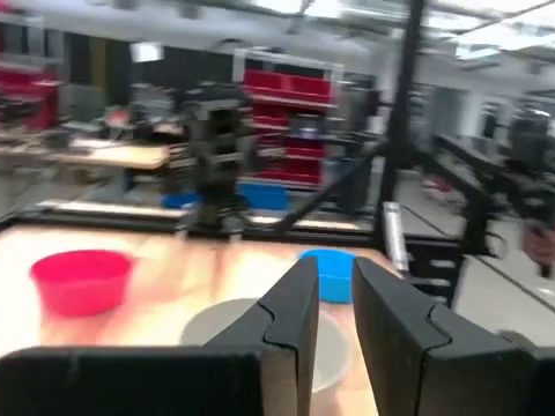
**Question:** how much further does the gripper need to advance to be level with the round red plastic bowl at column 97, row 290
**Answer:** 29.9 cm ahead.

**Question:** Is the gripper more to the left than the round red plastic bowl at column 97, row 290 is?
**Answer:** No.

